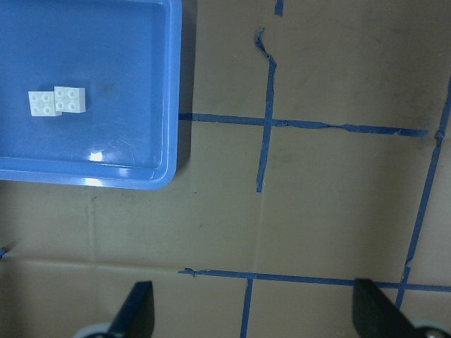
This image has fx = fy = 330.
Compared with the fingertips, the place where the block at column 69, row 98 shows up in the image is higher.
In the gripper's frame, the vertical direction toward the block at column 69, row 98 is up.
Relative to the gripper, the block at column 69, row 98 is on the left.
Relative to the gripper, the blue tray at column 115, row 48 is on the left.
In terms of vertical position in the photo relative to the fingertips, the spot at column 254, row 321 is further down.
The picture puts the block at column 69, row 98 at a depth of 42.4 cm.
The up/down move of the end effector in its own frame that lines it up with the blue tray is 18.3 cm up.
